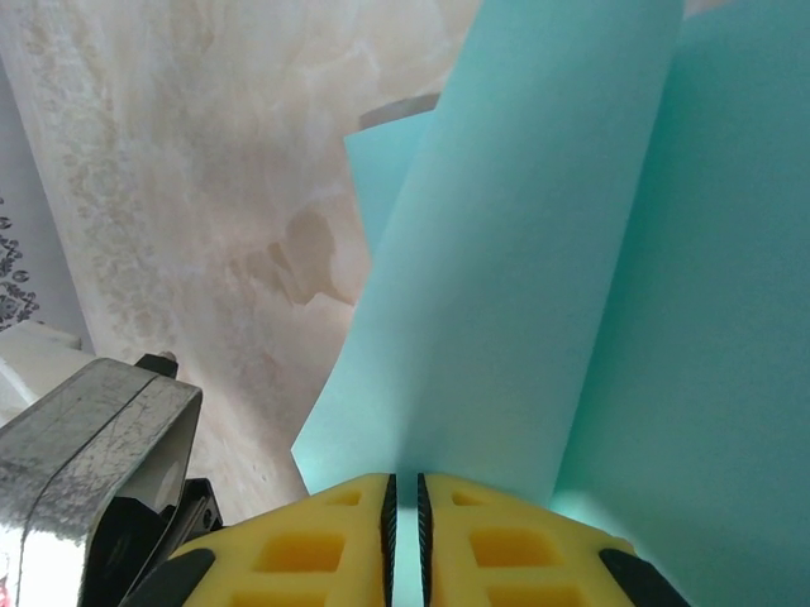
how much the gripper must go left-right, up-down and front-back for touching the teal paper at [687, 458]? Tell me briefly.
It's 4.3cm to the right, 1.9cm up and 1.1cm back.

